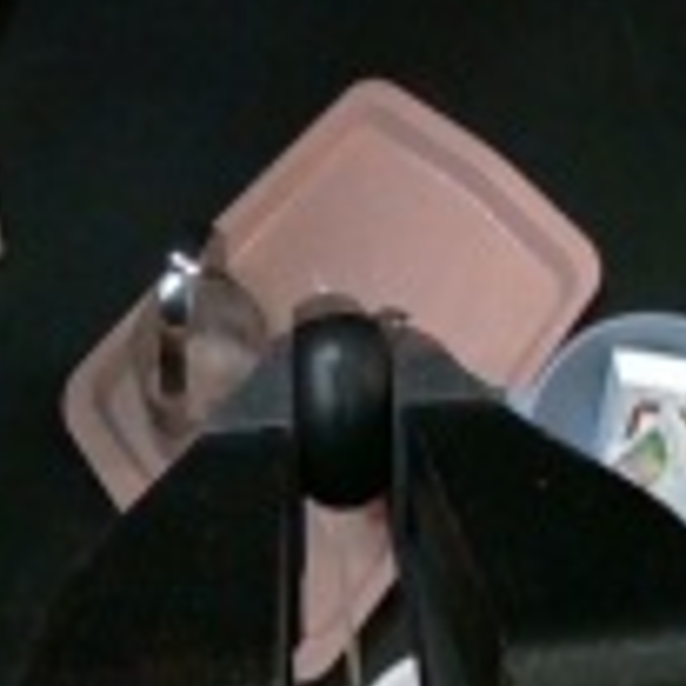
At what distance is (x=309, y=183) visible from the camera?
0.517 metres

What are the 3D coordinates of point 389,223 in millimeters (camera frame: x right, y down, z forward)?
(22, -44, 506)

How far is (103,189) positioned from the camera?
0.515 metres

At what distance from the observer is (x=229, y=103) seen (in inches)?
21.36

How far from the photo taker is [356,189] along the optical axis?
515mm

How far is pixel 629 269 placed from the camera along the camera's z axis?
1.615ft

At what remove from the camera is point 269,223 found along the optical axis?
1.652 ft

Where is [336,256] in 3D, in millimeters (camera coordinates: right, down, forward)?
(-3, -31, 497)

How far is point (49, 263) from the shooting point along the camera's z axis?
494 mm

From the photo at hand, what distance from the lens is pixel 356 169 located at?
0.521 metres

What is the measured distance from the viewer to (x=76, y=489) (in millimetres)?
438

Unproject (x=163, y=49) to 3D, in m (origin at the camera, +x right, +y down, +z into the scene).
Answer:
(-0.098, -0.120, 0.560)
